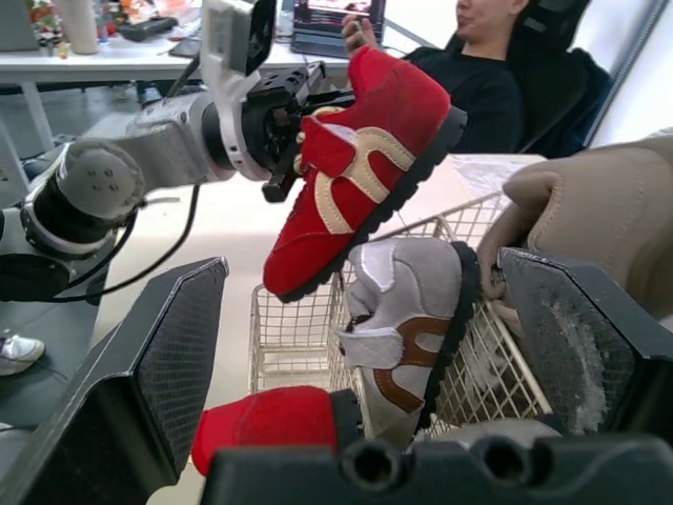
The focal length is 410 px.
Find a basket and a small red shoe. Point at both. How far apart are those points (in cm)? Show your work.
Basket: at (489, 384), depth ~ 23.0 cm
Small red shoe: at (368, 153), depth ~ 20.2 cm
Gap across the image ~ 14.2 cm
Depth gap = 23.0 - 20.2 = 2.8 cm
Straight-line distance = sqrt(gap across the image**2 + depth gap**2) = sqrt(14.2**2 + 2.8**2) = 14.5 cm
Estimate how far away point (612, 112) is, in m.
0.893
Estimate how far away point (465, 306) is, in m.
0.210
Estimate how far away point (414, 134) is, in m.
0.198
